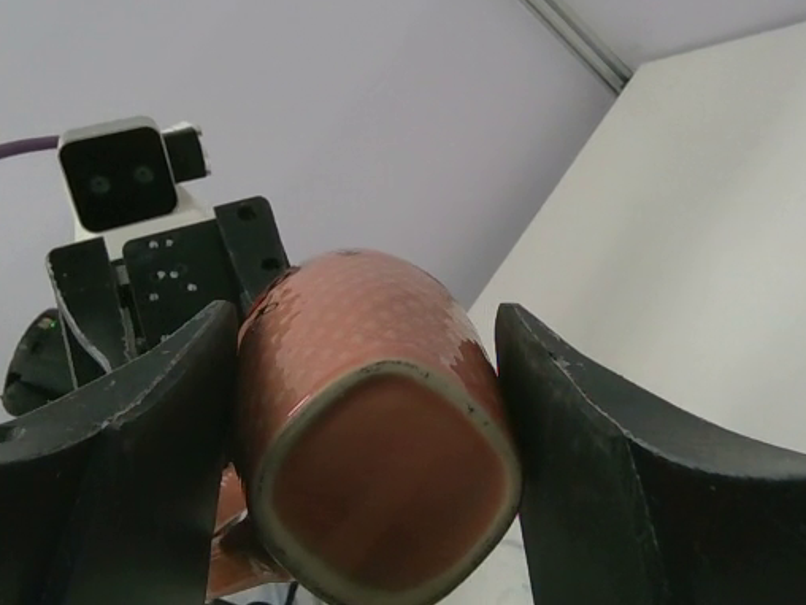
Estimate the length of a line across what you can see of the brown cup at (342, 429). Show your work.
Real size ≈ 4.8 cm
Opposite edges: (238, 429), (508, 429)
Size in the image = 508 - 238 = 270 px
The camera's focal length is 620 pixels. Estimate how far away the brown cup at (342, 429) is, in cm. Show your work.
Depth = focal length × real size / size in the image = 620 × 4.8 / 270 = 11.0 cm
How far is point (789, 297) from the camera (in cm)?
42.3
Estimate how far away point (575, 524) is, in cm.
8.8
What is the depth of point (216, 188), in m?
0.74
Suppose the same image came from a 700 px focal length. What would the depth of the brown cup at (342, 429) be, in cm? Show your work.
Depth = focal length × real size / size in the image = 700 × 4.8 / 270 = 12.4 cm
